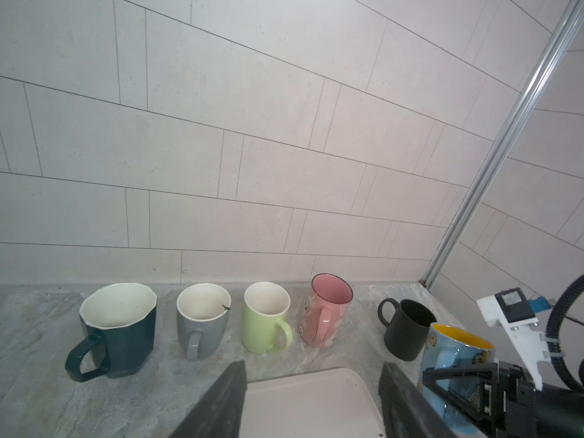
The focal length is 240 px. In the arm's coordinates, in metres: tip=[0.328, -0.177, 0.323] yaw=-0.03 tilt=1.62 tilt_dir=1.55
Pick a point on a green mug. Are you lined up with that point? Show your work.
Green mug: at (270, 297)
Going straight down, the gripper lands: below the picture
Error right in the picture ~ -0.016 m
Error up in the picture ~ 0.326 m
Picture right, in the arm's axes = (cos(yaw), sin(yaw)) = (cos(-0.03), sin(-0.03)) = (1.000, -0.030)
Picture up, in the arm's axes = (-sin(yaw), cos(yaw)) = (0.030, 1.000)
Move = error right * picture right + error up * picture up = -0.016 * (1.000, -0.030) + 0.326 * (0.030, 1.000) = (-0.006, 0.326) m
Goal = tip + move = (0.328, -0.177) + (-0.006, 0.326) = (0.322, 0.149) m
Length of the move = sqrt((-0.006)**2 + 0.326**2) = 0.326 m
Lined up (within 0.02 m)? 0.326 >= 0.02, so no
